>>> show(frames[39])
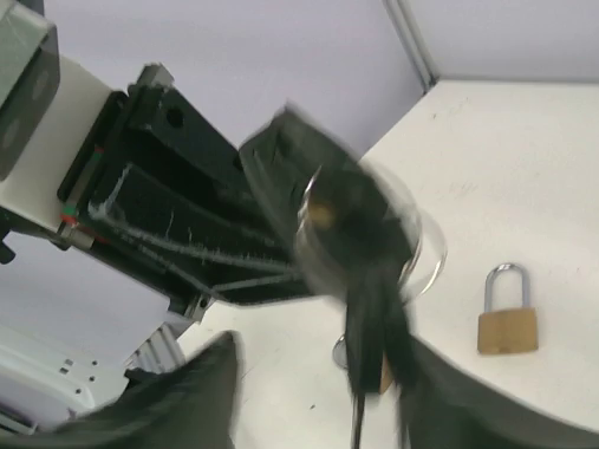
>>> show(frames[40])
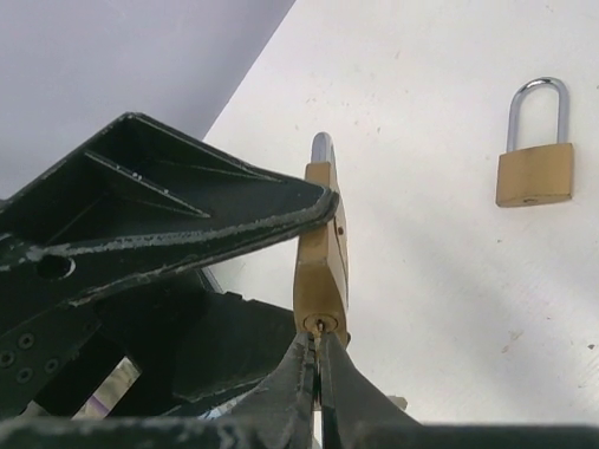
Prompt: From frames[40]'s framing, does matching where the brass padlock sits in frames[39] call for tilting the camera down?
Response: no

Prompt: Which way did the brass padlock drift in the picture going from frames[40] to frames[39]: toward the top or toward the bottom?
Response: toward the bottom

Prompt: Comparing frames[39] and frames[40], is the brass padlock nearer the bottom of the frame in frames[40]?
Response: no

